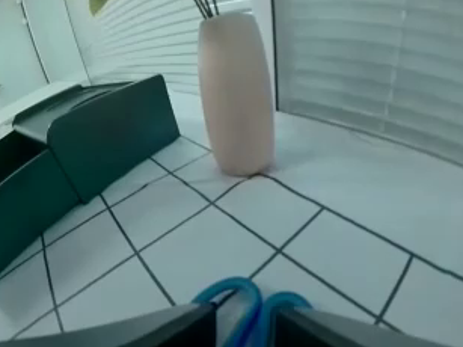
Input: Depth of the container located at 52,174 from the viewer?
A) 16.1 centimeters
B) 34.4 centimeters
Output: A)
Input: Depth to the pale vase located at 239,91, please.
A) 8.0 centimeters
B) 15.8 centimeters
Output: B)
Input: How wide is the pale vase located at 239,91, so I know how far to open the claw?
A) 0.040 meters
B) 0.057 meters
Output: B)
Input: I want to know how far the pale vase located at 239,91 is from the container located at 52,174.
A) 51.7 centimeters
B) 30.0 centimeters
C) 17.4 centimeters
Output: C)
